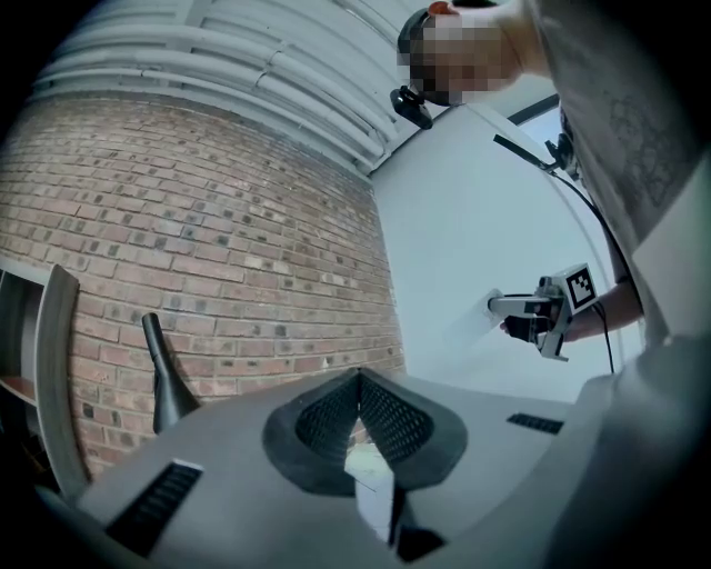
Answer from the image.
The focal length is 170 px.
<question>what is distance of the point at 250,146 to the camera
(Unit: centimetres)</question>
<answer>67.3 centimetres</answer>
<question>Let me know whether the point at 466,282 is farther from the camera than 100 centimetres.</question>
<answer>No</answer>
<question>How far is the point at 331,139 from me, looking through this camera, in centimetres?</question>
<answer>96.0 centimetres</answer>
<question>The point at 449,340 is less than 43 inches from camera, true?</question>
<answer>Yes</answer>
